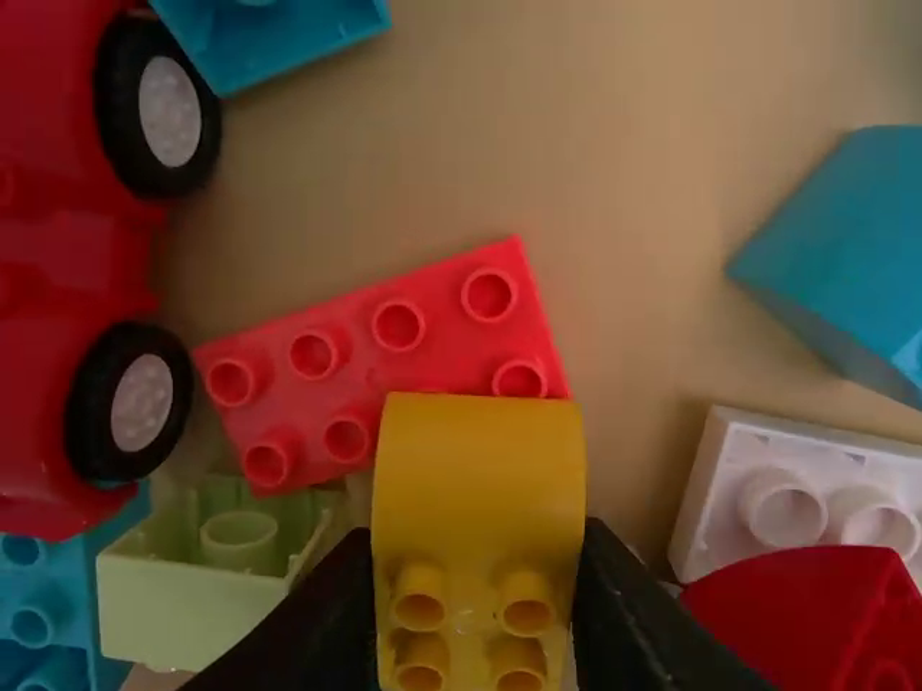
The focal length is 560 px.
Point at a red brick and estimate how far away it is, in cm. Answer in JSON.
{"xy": [368, 362], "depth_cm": 9.9}
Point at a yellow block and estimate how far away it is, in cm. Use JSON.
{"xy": [480, 467], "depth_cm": 8.4}
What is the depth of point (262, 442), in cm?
10.0
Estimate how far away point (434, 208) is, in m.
0.10
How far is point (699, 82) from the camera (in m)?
0.10
